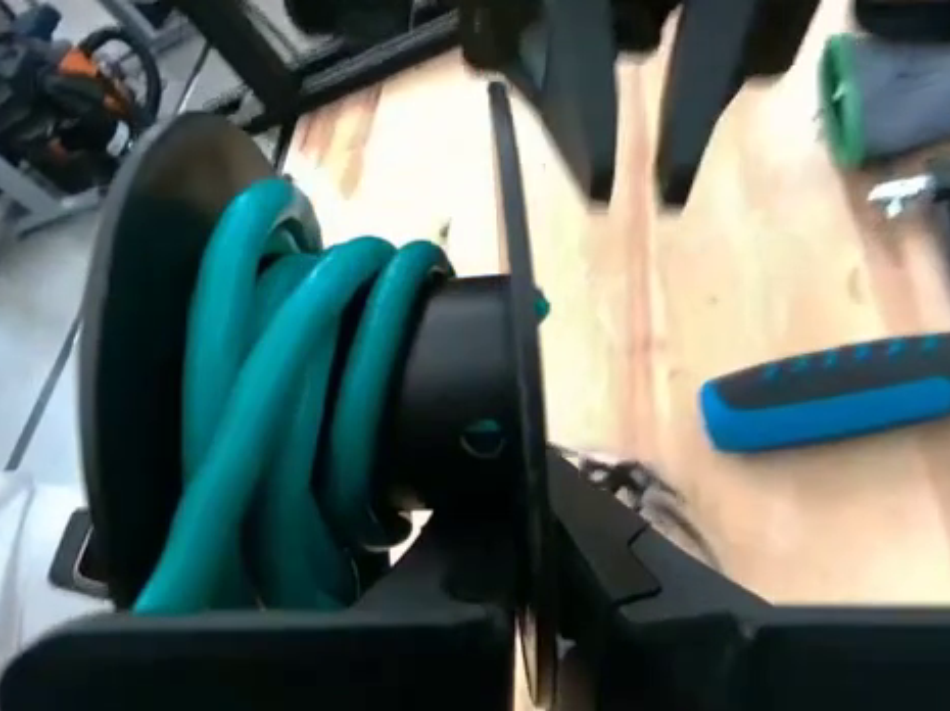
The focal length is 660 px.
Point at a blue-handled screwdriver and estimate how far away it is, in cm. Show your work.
Position in the image: (899, 389)
Endpoints: (889, 339), (906, 425)
Apparent size = √((906 - 889)² + (425 - 339)²) = 88 px
Real size ≈ 3.1 cm
Depth = focal length × real size / apparent size = 660 × 3.1 / 88 = 23.2 cm
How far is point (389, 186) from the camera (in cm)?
50.0
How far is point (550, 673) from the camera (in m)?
0.078
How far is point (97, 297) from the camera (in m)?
0.077
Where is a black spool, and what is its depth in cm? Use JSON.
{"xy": [405, 389], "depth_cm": 9.1}
